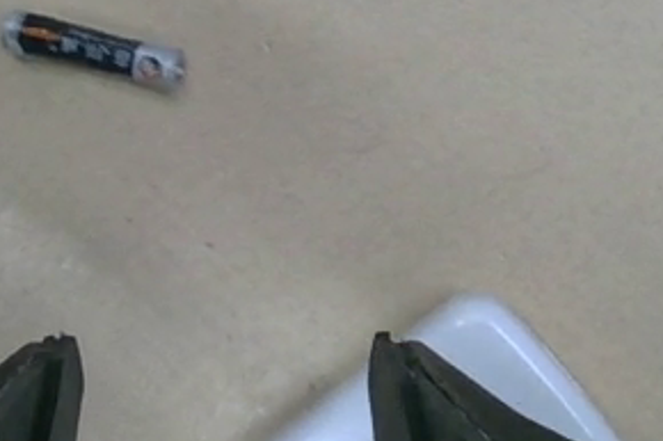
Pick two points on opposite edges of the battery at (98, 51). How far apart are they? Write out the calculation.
Physical size ≈ 4.3 cm
Edge pixels: (3, 29), (183, 72)
Apparent size = √((183 − 3)² + (72 − 29)²) = 185 px
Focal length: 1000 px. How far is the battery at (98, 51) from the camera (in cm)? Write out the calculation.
Distance = focal length × physical size ÷ apparent size = 1000 × 4.3 ÷ 185 = 23.2 cm
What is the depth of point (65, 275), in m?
0.239
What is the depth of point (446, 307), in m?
0.223
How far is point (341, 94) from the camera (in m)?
0.224
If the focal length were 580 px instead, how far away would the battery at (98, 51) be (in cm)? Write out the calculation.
Distance = focal length × physical size ÷ apparent size = 580 × 4.3 ÷ 185 = 13.5 cm
